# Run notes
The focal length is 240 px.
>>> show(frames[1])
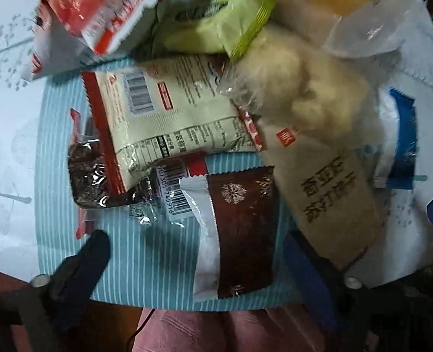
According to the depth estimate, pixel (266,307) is 0.158 m from the camera.
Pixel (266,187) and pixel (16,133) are 0.188 m apart.
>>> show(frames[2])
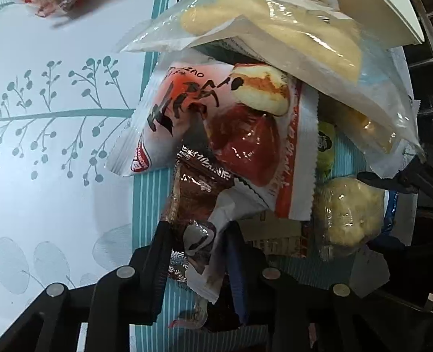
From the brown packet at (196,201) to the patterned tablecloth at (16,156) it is 0.127 m.
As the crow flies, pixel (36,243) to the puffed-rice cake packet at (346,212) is 0.244 m.
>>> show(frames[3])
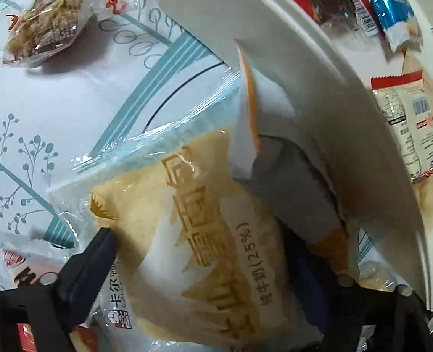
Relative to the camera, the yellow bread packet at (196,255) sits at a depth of 0.086 m.
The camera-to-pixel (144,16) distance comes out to 0.097 m.
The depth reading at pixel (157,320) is 0.094 m.
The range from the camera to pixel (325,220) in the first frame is 0.150 m.
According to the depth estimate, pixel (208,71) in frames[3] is 0.110 m from the camera.
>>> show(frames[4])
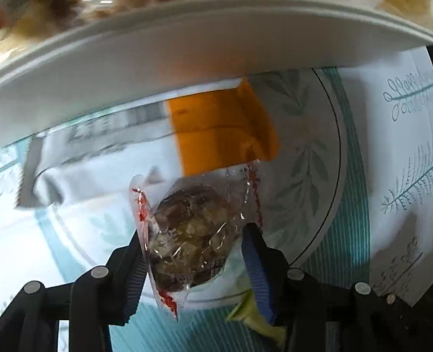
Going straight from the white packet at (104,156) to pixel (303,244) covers 0.138 m.
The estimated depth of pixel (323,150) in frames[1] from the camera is 0.143 m.
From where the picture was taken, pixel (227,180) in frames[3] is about 0.085 m away.
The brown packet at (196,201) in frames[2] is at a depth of 0.117 m.
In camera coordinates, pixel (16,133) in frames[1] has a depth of 0.131 m.
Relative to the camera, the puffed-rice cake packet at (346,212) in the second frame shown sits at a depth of 0.179 m.
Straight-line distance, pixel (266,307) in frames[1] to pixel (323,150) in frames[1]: 0.121 m.
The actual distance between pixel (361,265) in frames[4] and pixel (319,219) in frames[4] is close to 0.072 m.
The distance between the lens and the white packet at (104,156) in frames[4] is 0.117 m.
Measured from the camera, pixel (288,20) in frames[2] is 0.103 m away.
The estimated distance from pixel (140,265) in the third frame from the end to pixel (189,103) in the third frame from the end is 0.076 m.
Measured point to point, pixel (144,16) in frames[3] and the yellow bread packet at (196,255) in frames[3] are 0.116 m apart.
